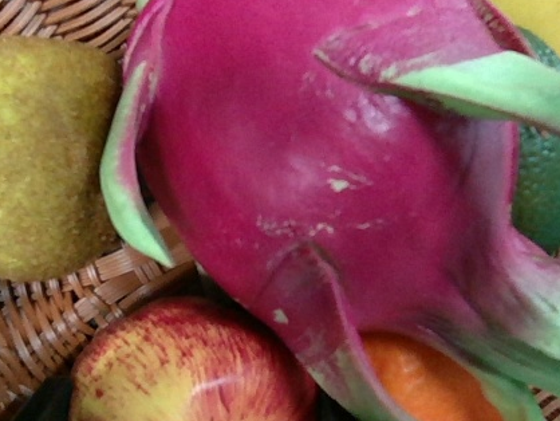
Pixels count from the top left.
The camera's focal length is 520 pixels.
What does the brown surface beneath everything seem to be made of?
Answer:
Woven wicker
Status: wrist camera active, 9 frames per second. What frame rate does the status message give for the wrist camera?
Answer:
The wrist camera is running at 9 frames per second.
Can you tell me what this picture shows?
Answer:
A large pink dragon fruit with green-tipped scales sits among other fruits, including a red and yellow apple, in a woven basket.
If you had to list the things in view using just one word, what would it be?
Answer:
Fruit
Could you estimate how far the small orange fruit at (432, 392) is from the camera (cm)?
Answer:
14.7
